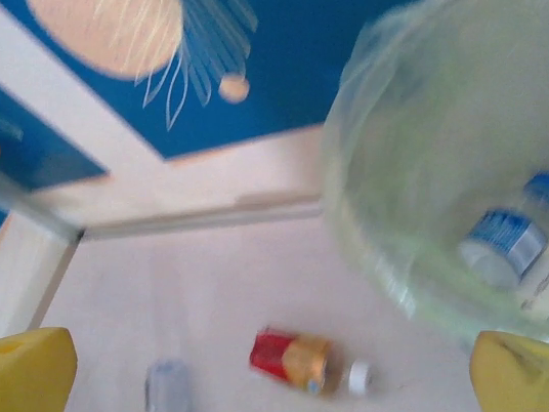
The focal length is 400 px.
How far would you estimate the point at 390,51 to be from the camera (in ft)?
0.855

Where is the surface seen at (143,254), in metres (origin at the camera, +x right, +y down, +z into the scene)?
(-0.238, 0.088, 0.727)

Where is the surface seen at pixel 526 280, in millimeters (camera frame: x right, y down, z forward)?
(223, 66, 356)

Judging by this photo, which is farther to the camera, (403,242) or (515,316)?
(403,242)

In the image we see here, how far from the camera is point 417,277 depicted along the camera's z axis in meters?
0.181

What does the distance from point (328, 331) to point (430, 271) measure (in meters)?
0.326

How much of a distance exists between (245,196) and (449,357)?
14.80 inches

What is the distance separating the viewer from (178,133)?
557 mm

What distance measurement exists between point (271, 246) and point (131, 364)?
0.277 meters

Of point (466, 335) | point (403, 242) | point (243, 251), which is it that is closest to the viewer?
point (466, 335)

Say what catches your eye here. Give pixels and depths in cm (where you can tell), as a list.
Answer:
- clear liner (423, 164)
- blue-labelled bottle (503, 244): 34.5 cm

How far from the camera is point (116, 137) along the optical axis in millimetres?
591

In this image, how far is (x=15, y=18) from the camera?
435mm

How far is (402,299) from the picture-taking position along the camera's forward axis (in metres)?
0.183

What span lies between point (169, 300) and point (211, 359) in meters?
0.137

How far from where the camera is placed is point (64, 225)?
87.5cm

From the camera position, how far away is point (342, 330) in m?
0.476

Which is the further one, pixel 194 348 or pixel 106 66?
pixel 194 348
